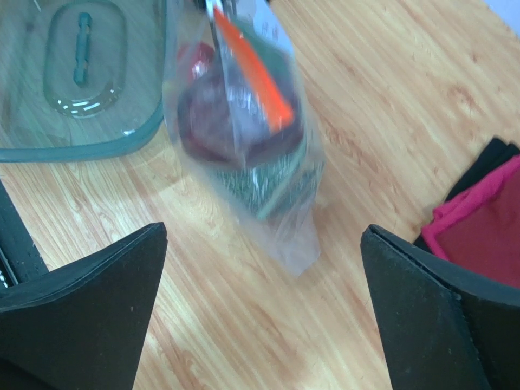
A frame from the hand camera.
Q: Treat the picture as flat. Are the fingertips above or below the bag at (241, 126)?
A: Below
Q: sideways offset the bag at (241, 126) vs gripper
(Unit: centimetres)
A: Left 1.3 centimetres
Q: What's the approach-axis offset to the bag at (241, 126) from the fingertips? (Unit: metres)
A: 0.089 metres
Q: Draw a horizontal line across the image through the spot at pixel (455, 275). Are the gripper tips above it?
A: Yes
